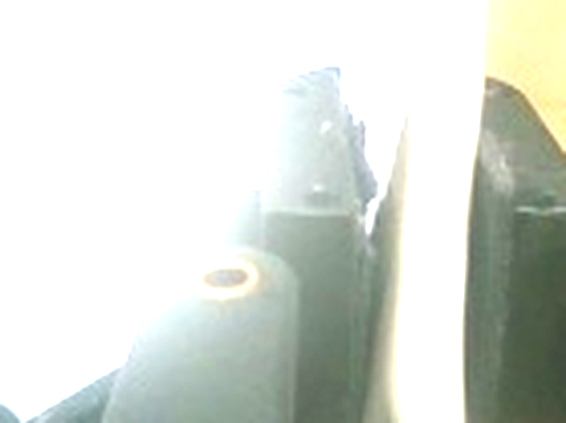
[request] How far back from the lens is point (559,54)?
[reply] 9.9 cm.
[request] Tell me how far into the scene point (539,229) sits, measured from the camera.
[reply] 7.5 cm.
